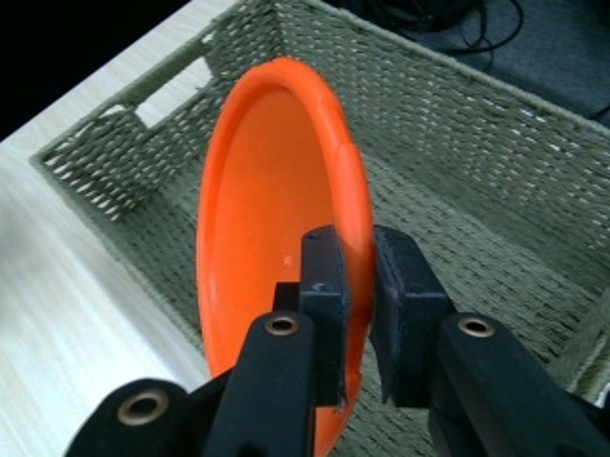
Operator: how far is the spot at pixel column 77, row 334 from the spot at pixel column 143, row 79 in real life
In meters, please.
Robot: 0.236
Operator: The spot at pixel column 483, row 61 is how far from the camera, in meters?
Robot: 1.452
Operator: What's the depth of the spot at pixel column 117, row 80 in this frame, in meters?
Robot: 0.540
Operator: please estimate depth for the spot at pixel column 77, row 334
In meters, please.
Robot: 0.381
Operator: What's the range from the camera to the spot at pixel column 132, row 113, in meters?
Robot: 0.359
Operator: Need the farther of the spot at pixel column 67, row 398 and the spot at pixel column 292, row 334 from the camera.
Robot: spot at pixel column 67, row 398
